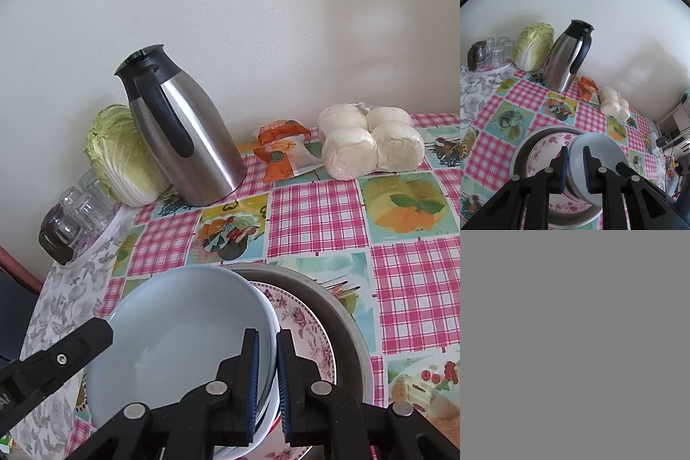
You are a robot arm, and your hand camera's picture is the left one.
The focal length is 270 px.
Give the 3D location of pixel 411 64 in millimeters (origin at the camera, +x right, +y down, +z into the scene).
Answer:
(327, -339, 347)

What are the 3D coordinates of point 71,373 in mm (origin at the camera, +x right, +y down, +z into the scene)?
(-82, 67, 100)

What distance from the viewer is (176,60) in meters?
0.44

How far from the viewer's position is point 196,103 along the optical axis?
350 millimetres

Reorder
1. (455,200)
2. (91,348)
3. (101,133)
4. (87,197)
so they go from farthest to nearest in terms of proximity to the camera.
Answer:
(87,197) > (101,133) > (455,200) > (91,348)

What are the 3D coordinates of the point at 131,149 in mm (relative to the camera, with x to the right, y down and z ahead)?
(-173, -143, 426)

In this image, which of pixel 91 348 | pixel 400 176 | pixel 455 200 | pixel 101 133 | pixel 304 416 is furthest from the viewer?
pixel 101 133

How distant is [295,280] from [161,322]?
0.12m

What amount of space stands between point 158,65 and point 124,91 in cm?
24.9

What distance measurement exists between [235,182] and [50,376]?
0.39 meters

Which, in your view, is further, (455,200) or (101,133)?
(101,133)

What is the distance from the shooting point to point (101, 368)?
12.9 cm

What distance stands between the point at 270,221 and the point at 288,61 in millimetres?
318

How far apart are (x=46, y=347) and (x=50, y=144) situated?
0.54m

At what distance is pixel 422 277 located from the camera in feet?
0.70

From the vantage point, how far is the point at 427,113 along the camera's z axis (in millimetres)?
372

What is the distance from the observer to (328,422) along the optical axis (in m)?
0.06

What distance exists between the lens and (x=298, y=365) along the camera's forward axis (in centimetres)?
8.4

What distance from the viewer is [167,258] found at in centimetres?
39.7

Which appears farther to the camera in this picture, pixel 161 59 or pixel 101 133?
pixel 101 133

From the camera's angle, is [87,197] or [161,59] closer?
[161,59]

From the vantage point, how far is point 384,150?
0.29m

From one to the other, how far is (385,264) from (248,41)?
0.44 meters
